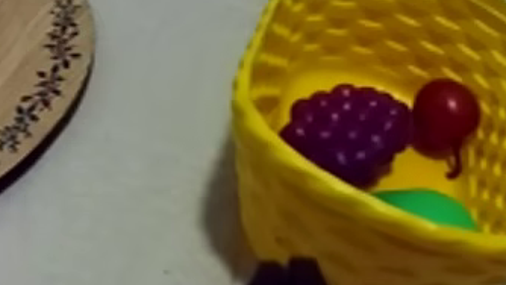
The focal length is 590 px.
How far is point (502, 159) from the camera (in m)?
0.355
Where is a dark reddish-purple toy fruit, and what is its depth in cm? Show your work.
Location: (347, 129)
Edge pixels: (301, 100), (395, 154)
Size in the image = sqrt((395 - 301)^2 + (154 - 100)^2) = 108 px
True size: about 6.1 cm
Depth = focal length * true size / size in the image = 590 * 6.1 / 108 = 33.3 cm
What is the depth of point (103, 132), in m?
0.331
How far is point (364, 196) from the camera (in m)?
0.215
